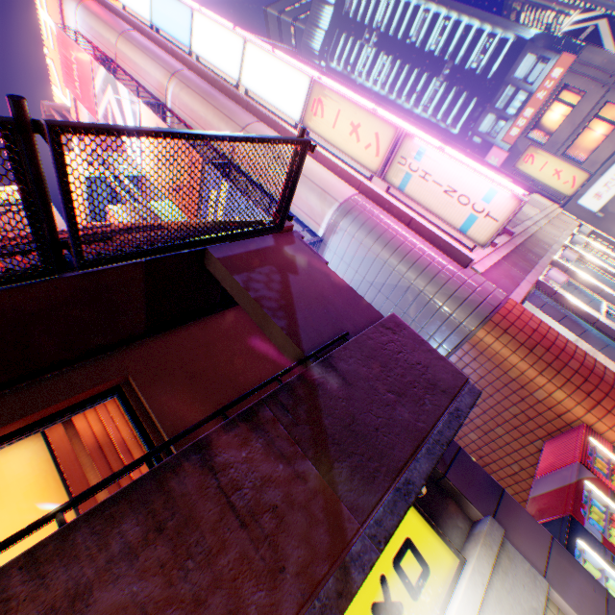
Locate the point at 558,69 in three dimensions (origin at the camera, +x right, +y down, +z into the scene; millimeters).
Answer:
(17838, -16883, 21828)

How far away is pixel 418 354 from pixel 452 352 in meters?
4.51

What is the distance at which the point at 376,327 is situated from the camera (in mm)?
3330

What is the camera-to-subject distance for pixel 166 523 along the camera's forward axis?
1.63 metres

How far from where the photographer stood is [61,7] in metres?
15.6

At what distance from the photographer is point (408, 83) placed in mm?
53844

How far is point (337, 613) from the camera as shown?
63.7 inches

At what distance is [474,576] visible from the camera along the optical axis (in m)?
2.69

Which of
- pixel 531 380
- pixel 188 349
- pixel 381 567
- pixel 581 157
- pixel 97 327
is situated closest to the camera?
pixel 381 567

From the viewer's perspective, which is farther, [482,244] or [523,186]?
[523,186]

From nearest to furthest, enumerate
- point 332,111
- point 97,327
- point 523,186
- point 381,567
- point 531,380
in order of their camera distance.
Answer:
point 381,567
point 97,327
point 531,380
point 332,111
point 523,186

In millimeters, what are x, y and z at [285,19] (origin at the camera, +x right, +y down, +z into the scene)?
(-5128, -68265, 72938)

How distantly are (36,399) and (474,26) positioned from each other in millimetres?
66103

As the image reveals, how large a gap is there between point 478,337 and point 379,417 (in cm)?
515

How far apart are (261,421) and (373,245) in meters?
6.37

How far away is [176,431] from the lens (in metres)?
3.20

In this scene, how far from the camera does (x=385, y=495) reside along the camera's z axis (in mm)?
2125

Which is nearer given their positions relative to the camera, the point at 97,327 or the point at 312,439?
the point at 312,439

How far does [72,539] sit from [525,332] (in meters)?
7.45

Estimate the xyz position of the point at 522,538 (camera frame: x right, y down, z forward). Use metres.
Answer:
(2.23, 2.40, 3.19)

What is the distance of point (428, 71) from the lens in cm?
5134

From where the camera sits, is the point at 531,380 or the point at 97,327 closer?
the point at 97,327

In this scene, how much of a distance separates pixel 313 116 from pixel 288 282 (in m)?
8.35
